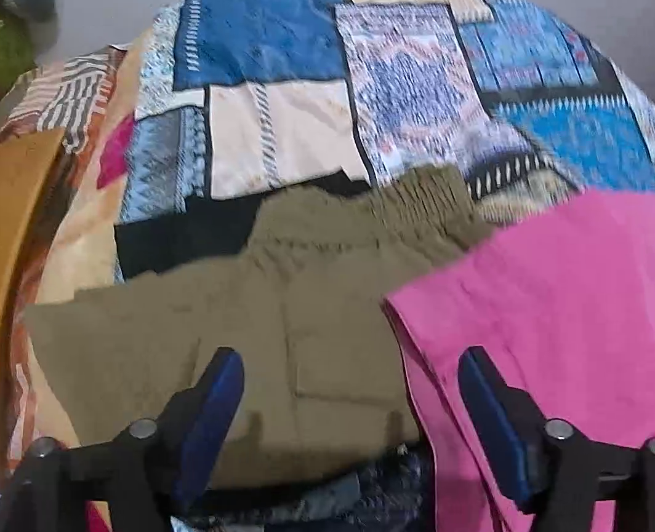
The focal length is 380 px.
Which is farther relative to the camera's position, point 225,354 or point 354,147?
point 354,147

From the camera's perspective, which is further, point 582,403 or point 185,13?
point 185,13

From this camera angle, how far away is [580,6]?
102.9 centimetres

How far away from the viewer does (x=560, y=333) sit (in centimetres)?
18.2

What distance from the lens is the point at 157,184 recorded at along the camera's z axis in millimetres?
319

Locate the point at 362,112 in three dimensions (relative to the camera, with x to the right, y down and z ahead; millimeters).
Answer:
(38, -175, 405)

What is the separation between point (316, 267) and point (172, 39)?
366 millimetres

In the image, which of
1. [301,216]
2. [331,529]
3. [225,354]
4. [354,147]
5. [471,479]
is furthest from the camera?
[354,147]

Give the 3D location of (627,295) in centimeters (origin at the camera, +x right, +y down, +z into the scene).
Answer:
(18.8, 2.0, 18.3)

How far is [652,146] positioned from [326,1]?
488mm

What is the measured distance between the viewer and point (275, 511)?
0.212 m

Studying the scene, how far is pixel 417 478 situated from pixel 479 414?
0.137m

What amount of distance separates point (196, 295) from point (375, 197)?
0.540 ft

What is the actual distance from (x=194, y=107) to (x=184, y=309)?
0.228m

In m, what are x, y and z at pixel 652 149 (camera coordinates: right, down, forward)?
(0.432, -0.155, 0.349)

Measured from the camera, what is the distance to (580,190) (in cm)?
24.6

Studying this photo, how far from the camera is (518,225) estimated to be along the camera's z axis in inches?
8.87

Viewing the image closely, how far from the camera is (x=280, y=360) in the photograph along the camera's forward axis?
238mm

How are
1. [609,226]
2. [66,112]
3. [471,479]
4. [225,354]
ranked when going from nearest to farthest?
[225,354], [471,479], [609,226], [66,112]

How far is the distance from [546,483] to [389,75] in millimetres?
450

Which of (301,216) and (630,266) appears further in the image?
(301,216)

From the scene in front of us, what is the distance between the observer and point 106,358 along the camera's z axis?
0.222m

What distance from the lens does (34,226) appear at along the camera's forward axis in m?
0.349
